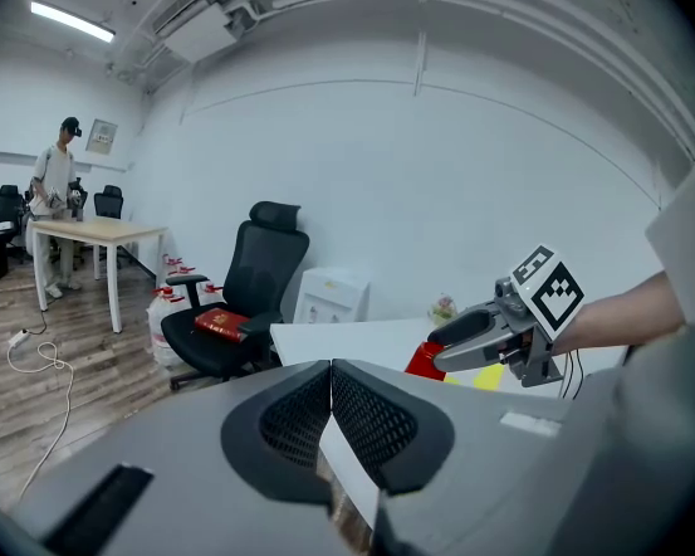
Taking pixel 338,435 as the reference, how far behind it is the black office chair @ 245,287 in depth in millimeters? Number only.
816
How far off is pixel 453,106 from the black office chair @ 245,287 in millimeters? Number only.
1724
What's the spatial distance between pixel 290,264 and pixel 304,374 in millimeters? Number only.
980
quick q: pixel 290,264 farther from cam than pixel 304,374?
Yes
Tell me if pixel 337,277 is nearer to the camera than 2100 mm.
Yes
